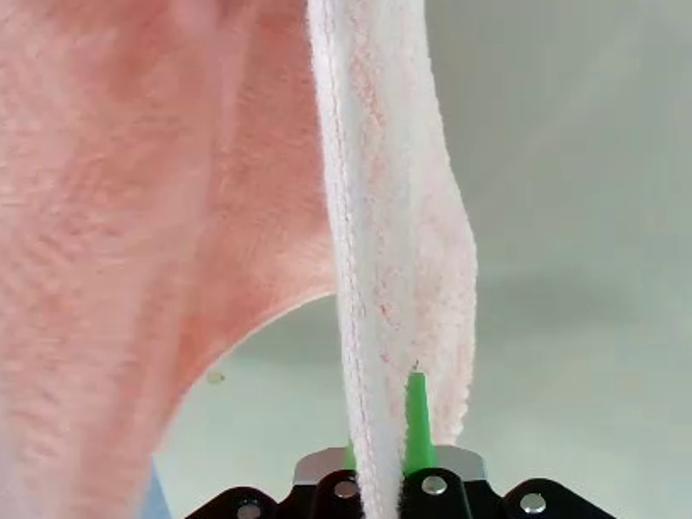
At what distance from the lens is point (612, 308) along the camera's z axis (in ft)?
1.637

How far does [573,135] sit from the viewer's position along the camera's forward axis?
18.20 inches

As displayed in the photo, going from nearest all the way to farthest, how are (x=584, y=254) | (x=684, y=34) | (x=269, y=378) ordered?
(x=684, y=34) → (x=584, y=254) → (x=269, y=378)

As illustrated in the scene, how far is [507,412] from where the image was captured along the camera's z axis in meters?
0.551

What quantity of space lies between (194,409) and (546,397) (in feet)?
1.162

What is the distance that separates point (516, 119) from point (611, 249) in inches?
5.35

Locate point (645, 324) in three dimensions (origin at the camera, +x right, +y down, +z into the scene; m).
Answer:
(0.262, 0.058, 0.497)

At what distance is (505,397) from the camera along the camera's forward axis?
0.546 metres

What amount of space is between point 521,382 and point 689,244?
0.195 m

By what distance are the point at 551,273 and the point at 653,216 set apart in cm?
10.0

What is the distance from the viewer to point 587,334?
1.677 ft

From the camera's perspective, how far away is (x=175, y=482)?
0.665 meters

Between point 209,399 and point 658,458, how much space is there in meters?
0.457

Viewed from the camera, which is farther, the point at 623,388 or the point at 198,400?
the point at 198,400

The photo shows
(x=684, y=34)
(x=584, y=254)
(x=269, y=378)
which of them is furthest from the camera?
(x=269, y=378)

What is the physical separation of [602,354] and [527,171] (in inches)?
7.12

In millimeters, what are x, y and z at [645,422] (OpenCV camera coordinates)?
(282, 158, 525)

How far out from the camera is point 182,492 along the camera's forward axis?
2.196 feet

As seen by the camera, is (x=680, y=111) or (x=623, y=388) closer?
(x=680, y=111)

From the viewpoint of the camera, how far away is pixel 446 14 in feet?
1.490

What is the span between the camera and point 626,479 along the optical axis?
0.548 m

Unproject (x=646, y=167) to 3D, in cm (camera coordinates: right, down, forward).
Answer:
(24.4, -7.4, 45.6)
